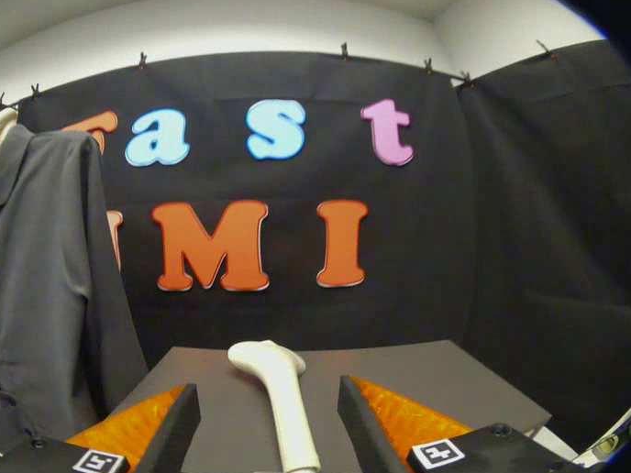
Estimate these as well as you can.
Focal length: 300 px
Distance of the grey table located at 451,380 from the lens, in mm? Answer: 358 millimeters.
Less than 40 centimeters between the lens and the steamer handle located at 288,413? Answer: Yes.
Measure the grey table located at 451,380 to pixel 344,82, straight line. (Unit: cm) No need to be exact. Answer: Close to 115 centimeters.
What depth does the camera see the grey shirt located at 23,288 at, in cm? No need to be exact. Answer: Roughly 23 centimeters.
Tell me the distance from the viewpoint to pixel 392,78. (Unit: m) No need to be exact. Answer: Roughly 1.07 meters.
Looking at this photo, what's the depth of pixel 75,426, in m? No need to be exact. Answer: Looks like 0.21 meters.
